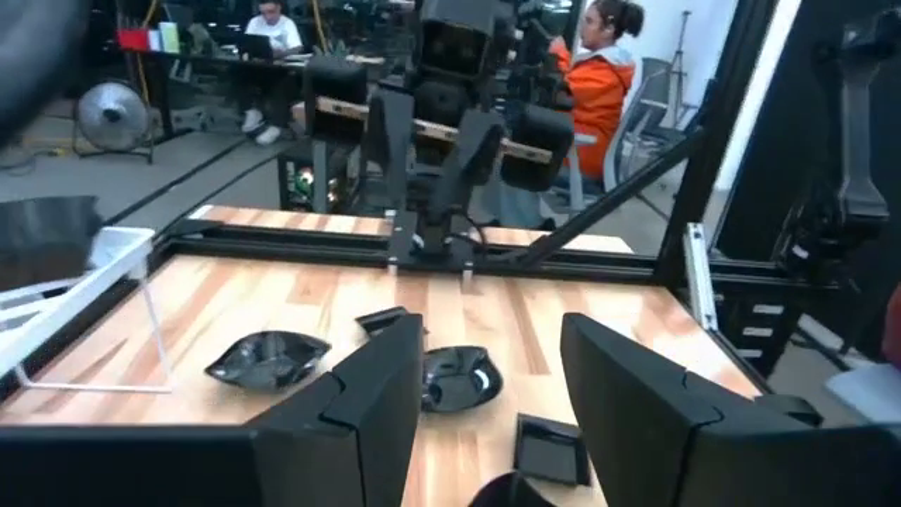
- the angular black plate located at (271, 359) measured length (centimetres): 9.1
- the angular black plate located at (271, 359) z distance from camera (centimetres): 43.0
